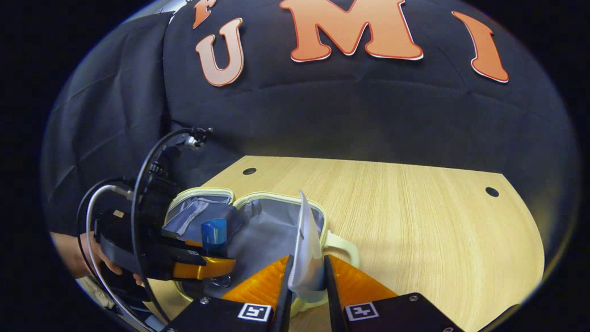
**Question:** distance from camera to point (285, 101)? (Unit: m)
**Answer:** 0.541 m.

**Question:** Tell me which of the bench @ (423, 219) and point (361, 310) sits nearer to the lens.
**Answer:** Point (361, 310).

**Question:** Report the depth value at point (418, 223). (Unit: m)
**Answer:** 0.309 m.

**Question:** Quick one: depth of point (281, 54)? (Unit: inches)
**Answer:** 17.4 in.

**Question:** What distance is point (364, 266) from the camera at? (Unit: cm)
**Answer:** 25.3 cm.

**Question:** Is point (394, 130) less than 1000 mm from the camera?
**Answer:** Yes.

